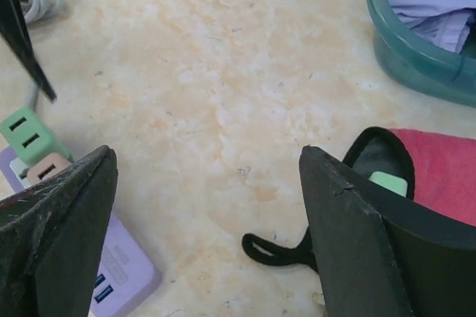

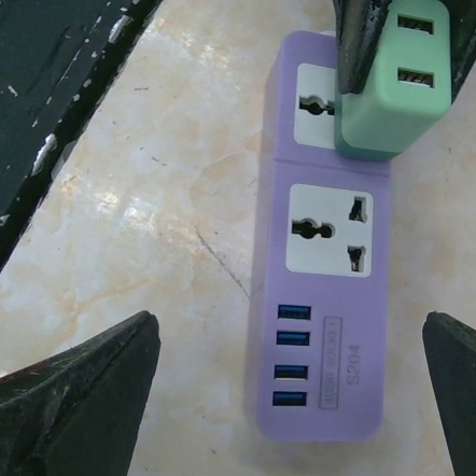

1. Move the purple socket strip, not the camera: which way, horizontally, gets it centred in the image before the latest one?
Right.
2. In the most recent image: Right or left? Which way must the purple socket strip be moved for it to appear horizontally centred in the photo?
Left.
